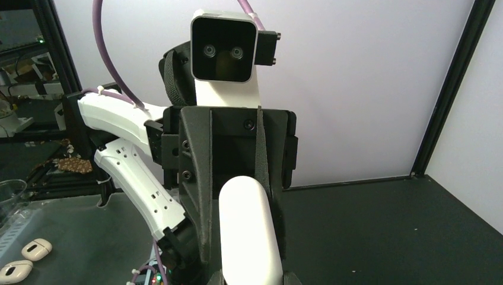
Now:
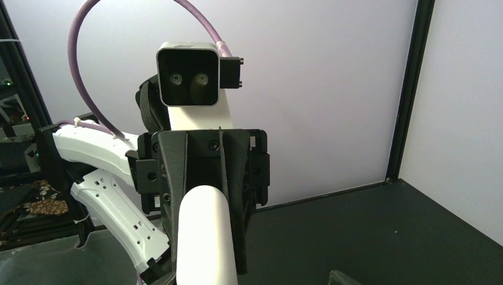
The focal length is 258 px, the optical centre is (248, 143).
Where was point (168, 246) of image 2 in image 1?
[184, 218]
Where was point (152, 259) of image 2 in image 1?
[167, 228]
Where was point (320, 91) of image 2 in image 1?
[354, 75]
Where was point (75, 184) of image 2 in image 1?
[97, 151]
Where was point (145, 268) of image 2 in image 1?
[161, 236]
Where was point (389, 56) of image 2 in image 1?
[436, 42]
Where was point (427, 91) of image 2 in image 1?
[474, 85]
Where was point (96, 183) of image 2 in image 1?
[118, 152]
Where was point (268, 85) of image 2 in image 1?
[300, 64]
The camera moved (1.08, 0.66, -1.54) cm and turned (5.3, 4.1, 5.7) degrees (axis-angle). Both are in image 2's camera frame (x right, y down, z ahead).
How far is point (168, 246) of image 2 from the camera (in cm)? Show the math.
Same point in image 1: (184, 218)
Lens distortion: small
Corrected for the turn = (184, 218) rotated by (-5.3, -4.1, -5.7) degrees = (171, 254)
Shift in y = 254 - 246 = 8 px, too small to triangulate
Depth by eye ≈ 44.8 cm
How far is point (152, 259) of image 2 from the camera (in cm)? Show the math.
Same point in image 1: (167, 228)
Lens distortion: small
Corrected for the turn = (167, 228) rotated by (-5.3, -4.1, -5.7) degrees = (153, 267)
Shift in y = 267 - 259 = 8 px, too small to triangulate
Depth by eye ≈ 42.5 cm
